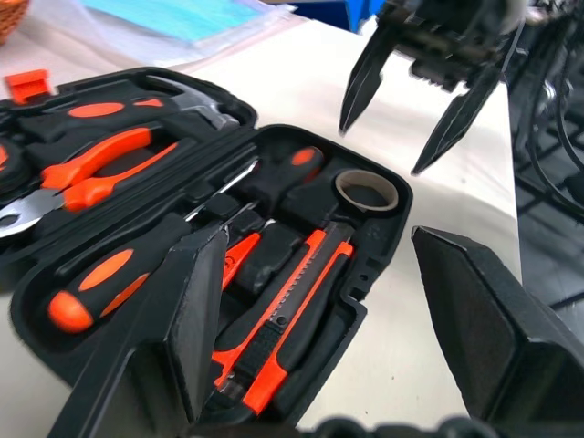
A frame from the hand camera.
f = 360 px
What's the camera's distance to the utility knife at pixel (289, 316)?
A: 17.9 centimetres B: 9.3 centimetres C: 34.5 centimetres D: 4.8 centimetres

A: 17.9 centimetres

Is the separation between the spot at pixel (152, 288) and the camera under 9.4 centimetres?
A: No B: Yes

B: Yes

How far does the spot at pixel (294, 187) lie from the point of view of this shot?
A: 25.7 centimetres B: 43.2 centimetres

A: 25.7 centimetres

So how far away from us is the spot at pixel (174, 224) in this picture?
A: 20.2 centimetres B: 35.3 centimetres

A: 20.2 centimetres

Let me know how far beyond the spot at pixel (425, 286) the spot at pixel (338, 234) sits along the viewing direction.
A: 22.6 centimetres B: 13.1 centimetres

B: 13.1 centimetres

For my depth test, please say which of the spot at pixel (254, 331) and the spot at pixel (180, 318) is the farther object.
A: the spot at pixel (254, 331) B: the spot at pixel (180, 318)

A: the spot at pixel (254, 331)

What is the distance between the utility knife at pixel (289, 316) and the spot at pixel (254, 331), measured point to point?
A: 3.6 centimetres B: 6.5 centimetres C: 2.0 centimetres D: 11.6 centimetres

C: 2.0 centimetres

